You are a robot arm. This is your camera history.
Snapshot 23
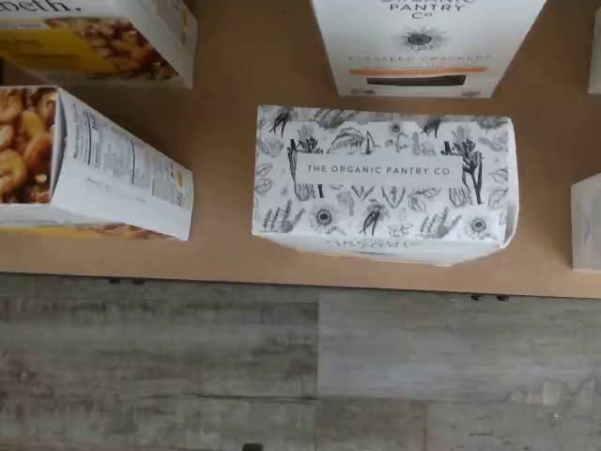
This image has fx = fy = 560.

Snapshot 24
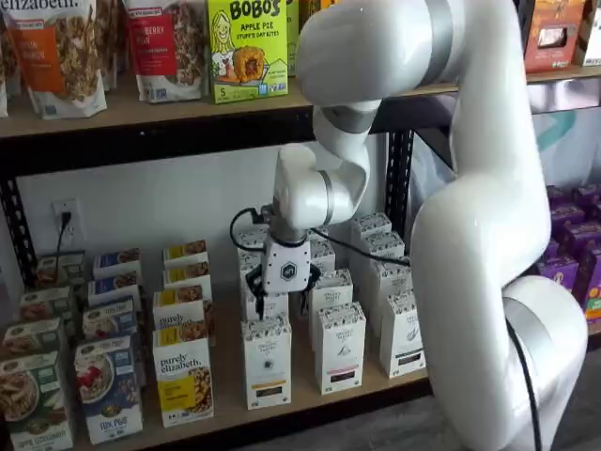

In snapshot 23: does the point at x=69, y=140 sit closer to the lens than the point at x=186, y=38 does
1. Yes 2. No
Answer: 1. Yes
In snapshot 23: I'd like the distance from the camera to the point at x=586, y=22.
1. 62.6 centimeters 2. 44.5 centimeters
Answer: 2. 44.5 centimeters
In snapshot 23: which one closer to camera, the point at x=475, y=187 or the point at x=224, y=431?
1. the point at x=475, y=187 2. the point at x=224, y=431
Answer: 1. the point at x=475, y=187
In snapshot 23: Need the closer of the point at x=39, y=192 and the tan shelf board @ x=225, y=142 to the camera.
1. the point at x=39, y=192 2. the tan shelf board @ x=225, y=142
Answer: 1. the point at x=39, y=192
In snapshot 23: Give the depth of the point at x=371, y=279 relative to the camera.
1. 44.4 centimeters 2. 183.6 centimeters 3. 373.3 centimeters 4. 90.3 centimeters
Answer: 1. 44.4 centimeters
